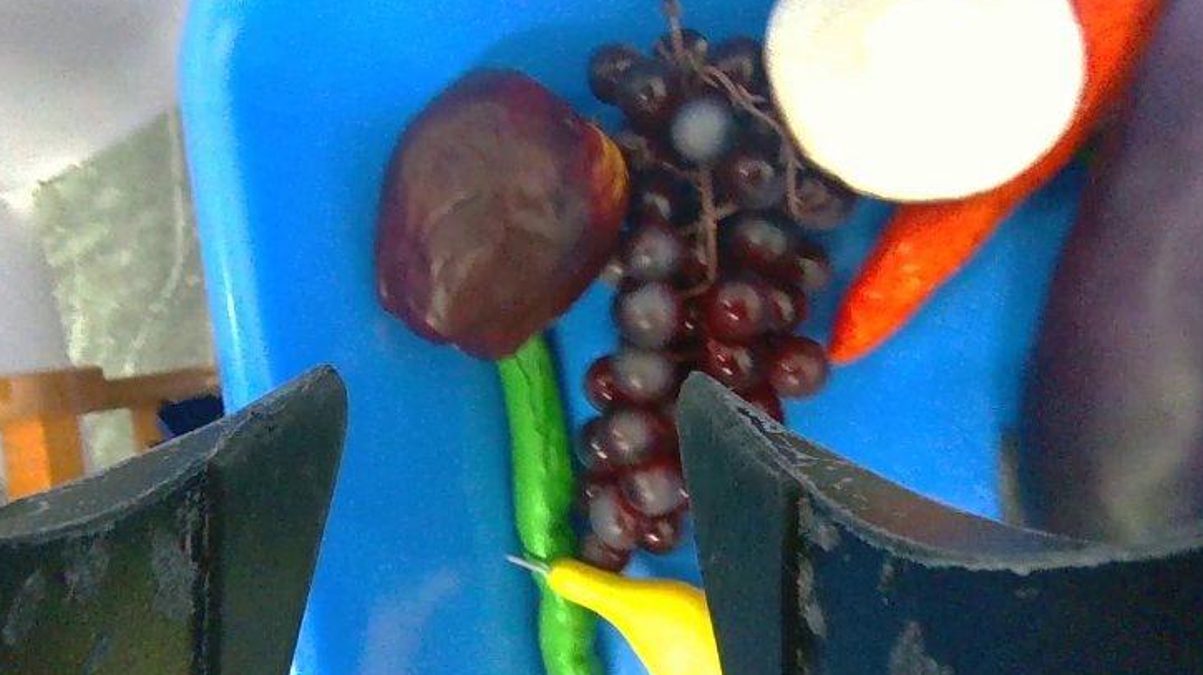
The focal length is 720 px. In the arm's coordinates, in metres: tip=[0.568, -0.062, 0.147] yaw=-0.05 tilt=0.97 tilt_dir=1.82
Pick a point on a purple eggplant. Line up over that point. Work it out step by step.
Purple eggplant: pixel (1124, 446)
Going straight down, the gripper lands at: (617, 362)
Gap right in the picture: about 0.130 m
Gap up in the picture: about -0.018 m
Picture right, in the arm's axes = (cos(yaw), sin(yaw)) = (cos(-0.05), sin(-0.05)) = (0.999, -0.050)
Picture up, in the arm's axes = (-sin(yaw), cos(yaw)) = (0.050, 0.999)
Move = gap right * picture right + gap up * picture up = 0.130 * (0.999, -0.050) + (-0.018) * (0.050, 0.999) = (0.129, -0.024) m
New position = tip + move = (0.568, -0.062) + (0.129, -0.024) = (0.697, -0.086) m
Length of the move = sqrt(0.129^2 + (-0.024)^2) = 0.131 m
Lined up already (within 0.02 m)? 0.131 >= 0.02, so no
